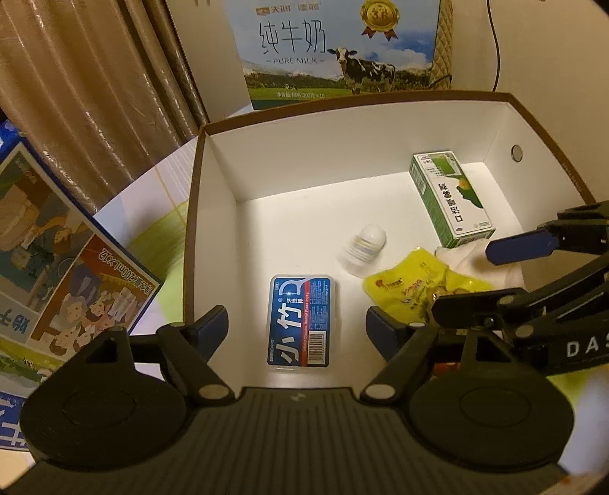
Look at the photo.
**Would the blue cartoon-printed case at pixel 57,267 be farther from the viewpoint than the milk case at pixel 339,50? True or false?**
False.

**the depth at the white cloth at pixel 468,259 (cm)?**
22.7

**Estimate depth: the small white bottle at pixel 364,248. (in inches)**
10.4

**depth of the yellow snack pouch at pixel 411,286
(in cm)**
23.8

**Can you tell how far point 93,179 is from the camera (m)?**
1.074

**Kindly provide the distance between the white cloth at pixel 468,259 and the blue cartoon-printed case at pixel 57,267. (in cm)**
34.9

